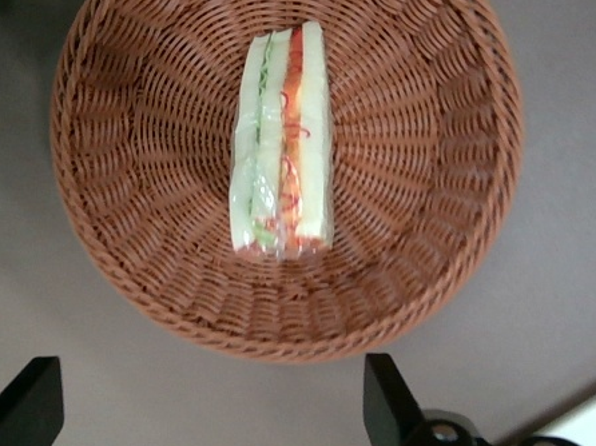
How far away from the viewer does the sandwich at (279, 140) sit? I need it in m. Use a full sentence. Looking through the camera, the sandwich at (279, 140) is about 0.278 m away.
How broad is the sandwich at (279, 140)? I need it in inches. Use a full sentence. The real-world width of the sandwich at (279, 140) is close to 2.1 in.
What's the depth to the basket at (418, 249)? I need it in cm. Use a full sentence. From where the picture was taken, the basket at (418, 249) is about 35.6 cm away.
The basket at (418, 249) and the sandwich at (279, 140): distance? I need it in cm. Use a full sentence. The distance separating the basket at (418, 249) and the sandwich at (279, 140) is roughly 14.0 cm.
